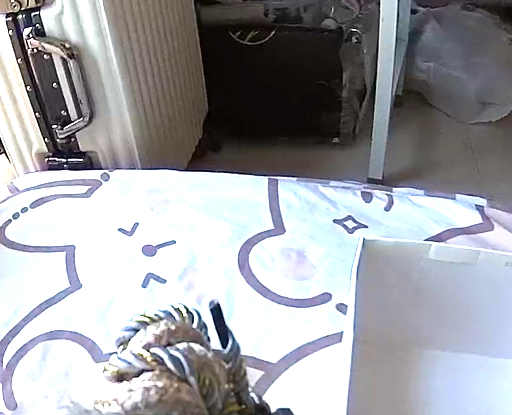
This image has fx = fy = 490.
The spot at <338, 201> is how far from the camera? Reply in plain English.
The spot at <338, 201> sits about 54.0 centimeters away.

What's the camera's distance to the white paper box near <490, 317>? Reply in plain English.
Looks like 34.7 centimeters.

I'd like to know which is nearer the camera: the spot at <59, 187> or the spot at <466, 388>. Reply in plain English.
It looks like the spot at <466, 388> is nearer.

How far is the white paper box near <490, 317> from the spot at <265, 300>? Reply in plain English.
roughly 19.8 centimeters

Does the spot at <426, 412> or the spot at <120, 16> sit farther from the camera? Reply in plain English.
The spot at <120, 16> is further away.

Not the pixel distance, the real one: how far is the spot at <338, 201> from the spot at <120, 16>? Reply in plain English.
It's about 33.1 centimeters.

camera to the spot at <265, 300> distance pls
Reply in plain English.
Roughly 43.6 centimeters.

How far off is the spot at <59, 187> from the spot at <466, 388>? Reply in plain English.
They're about 51.8 centimeters apart.

